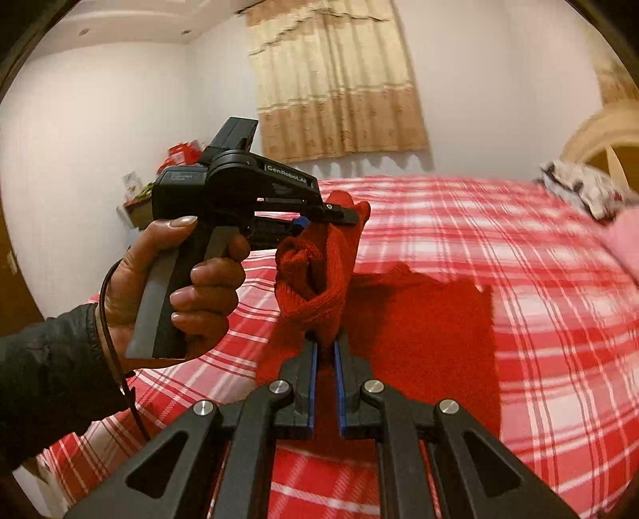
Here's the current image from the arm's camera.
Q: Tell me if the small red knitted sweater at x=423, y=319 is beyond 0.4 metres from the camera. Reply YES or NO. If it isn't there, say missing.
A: NO
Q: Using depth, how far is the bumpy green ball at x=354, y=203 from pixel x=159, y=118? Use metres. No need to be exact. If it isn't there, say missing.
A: missing
